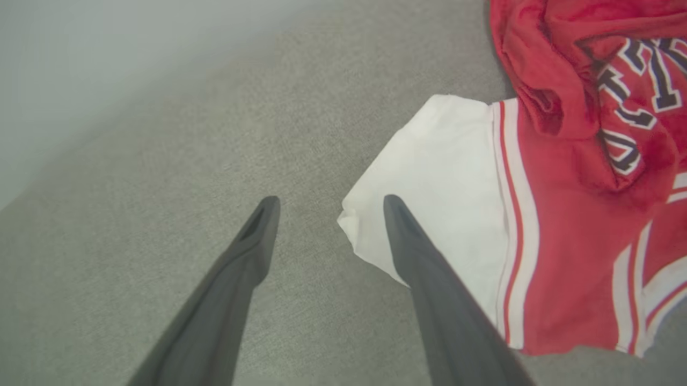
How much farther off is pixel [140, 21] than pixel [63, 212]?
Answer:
6.4 cm
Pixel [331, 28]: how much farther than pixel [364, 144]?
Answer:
4.5 cm
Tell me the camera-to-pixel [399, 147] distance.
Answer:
19.8 cm
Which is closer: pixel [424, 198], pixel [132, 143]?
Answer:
Pixel [424, 198]
